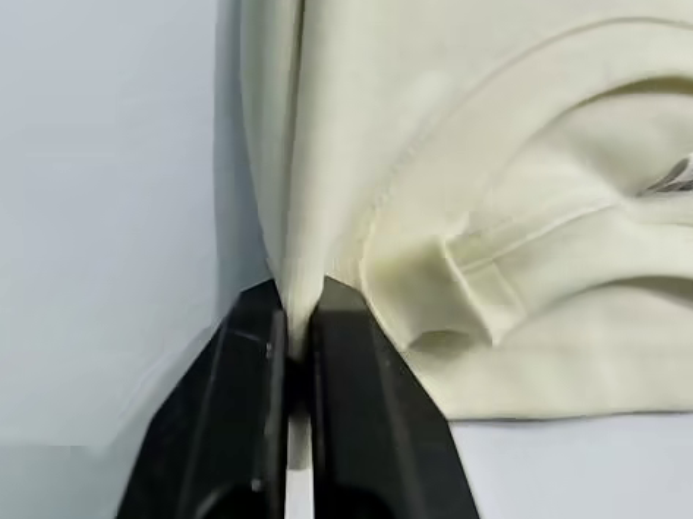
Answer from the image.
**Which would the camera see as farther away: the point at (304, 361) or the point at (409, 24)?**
The point at (409, 24).

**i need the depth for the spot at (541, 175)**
11.3 cm.

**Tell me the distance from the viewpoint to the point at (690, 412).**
14.1 cm.

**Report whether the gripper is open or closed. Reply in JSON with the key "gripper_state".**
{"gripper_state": "closed"}

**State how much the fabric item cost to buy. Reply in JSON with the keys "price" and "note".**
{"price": null, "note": "The price can't be told from this photo."}

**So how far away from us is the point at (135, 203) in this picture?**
8.9 cm.

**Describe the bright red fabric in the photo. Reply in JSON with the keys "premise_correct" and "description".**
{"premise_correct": false, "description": "The fabric is not bright red; it is cream-colored, with folds and visible seams."}

